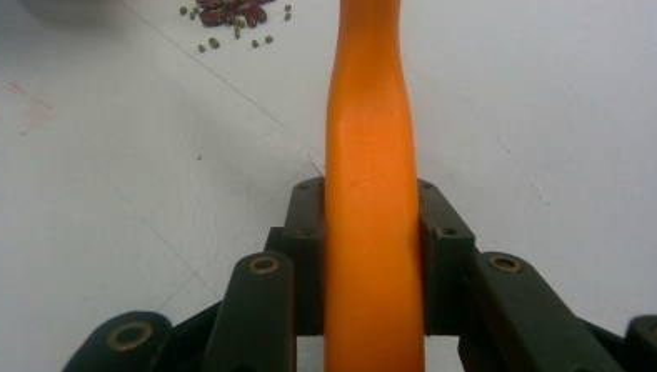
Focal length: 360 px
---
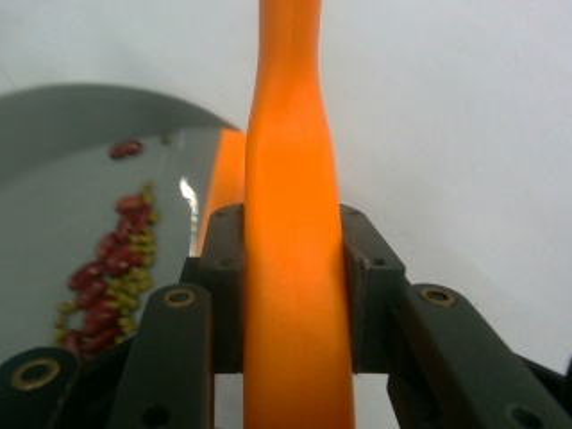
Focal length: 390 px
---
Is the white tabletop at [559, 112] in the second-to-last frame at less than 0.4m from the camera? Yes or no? yes
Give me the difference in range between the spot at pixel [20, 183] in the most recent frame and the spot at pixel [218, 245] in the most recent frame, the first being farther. Close to 0.092m.
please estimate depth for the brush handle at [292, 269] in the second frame Roughly 0.084m.
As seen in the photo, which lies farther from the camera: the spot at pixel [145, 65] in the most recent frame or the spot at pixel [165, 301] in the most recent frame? Looks like the spot at pixel [145, 65] in the most recent frame.
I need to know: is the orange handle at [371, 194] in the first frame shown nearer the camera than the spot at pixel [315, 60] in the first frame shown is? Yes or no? yes
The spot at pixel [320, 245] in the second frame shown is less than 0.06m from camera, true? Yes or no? no
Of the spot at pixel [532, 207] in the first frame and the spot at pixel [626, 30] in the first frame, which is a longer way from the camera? The farther one is the spot at pixel [626, 30] in the first frame.
